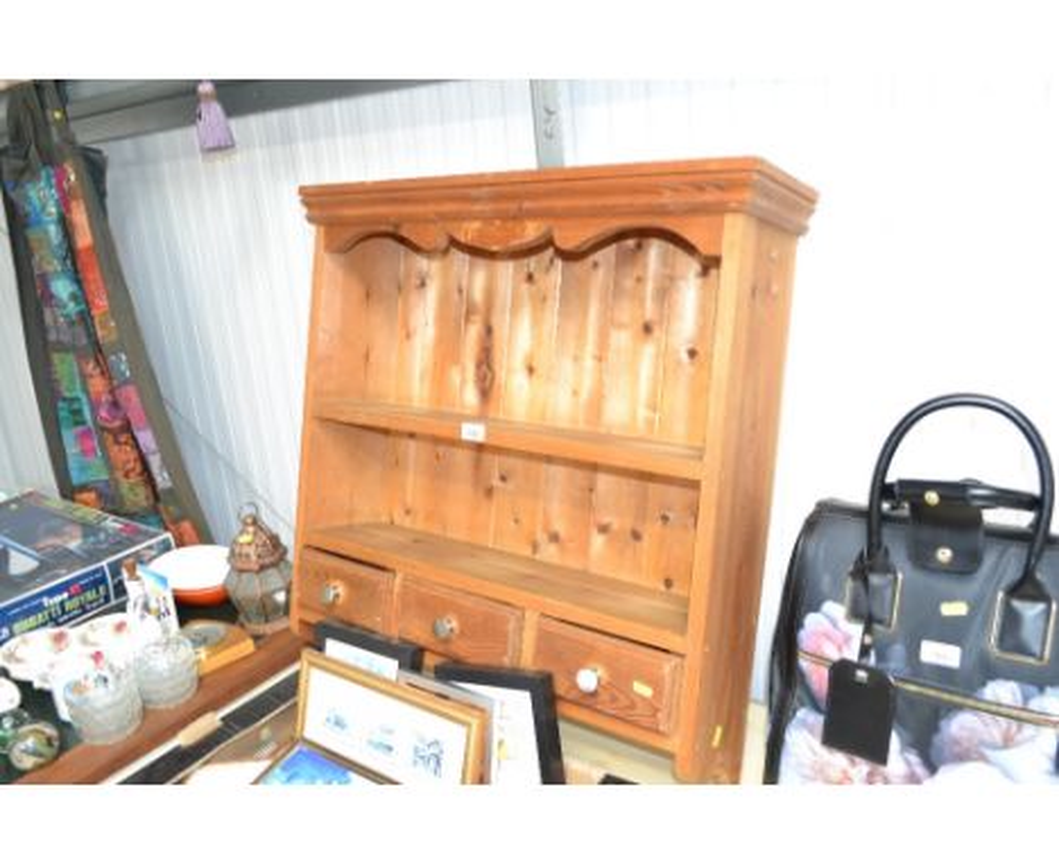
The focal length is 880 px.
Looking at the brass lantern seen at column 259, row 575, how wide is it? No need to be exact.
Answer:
It measures about 9 cm.
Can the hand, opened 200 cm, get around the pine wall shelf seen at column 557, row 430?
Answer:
yes
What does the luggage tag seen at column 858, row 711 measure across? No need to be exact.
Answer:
Probably around 7 cm.
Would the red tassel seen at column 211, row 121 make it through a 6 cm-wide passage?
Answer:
yes
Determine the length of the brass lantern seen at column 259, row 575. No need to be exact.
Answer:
18 cm or so.
